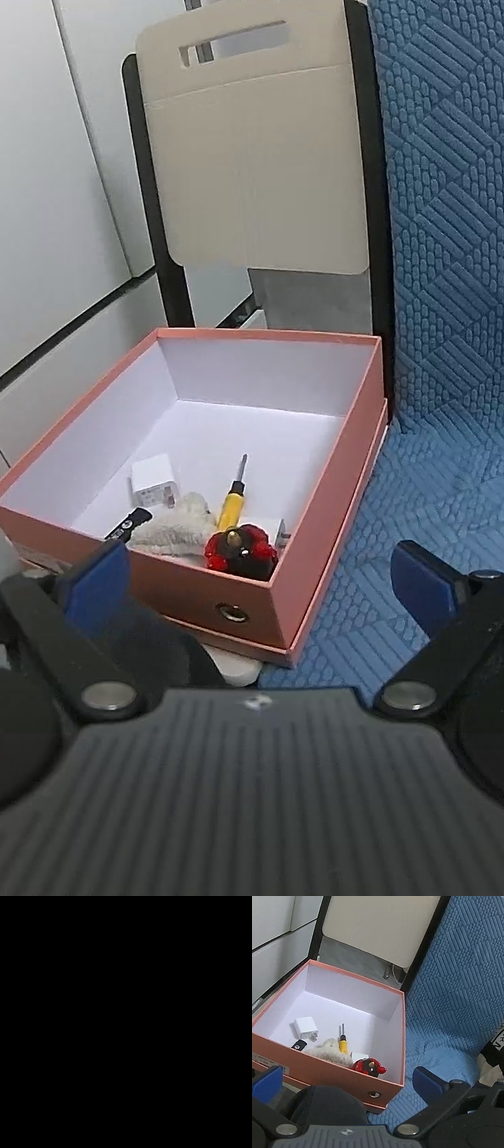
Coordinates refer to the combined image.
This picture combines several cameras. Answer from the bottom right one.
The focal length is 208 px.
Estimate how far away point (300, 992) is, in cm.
63.4
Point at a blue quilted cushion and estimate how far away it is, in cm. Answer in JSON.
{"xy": [466, 991], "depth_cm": 54.9}
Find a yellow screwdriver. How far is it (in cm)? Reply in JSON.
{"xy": [342, 1041], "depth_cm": 53.3}
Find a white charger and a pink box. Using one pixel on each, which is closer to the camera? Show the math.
White charger: at (306, 1028), depth ≈ 52.5 cm
Pink box: at (321, 1064), depth ≈ 35.5 cm
Compare the depths: 35.5 < 52.5
Answer: pink box
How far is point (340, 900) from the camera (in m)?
0.535
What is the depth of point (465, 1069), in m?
0.597
